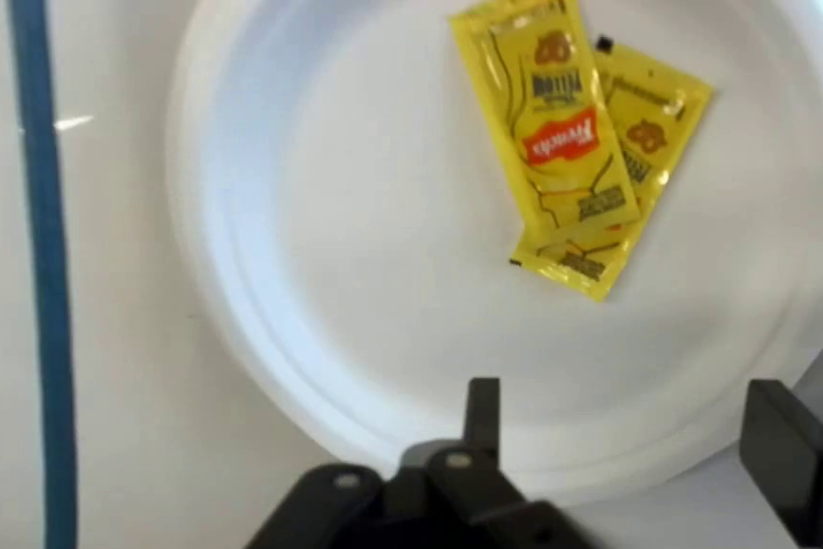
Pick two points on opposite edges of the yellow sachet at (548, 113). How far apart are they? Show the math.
Real span ≈ 3.6 cm
Edge pixels: (492, 131), (603, 97)
Span in the image = √((603 − 492)² + (131 − 97)²) = 116 px
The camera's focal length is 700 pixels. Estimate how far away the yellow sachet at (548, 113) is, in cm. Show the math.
Distance = focal length × real span ÷ span in the image = 700 × 3.6 ÷ 116 = 21.7 cm
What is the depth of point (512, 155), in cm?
22.9
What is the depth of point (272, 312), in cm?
26.2
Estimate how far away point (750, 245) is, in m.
0.239
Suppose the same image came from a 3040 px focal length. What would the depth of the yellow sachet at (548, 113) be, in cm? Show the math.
Distance = focal length × real span ÷ span in the image = 3040 × 3.6 ÷ 116 = 94.3 cm
